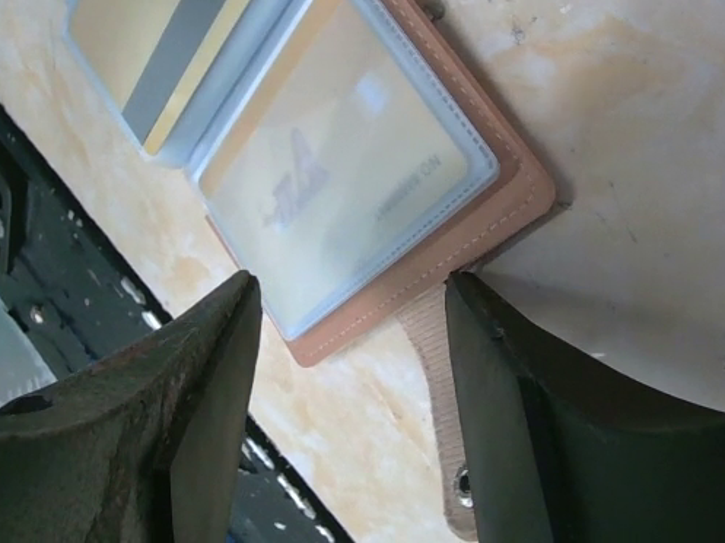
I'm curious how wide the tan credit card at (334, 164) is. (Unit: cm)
Approximately 5.5 cm

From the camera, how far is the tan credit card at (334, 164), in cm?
Approximately 15.7 cm

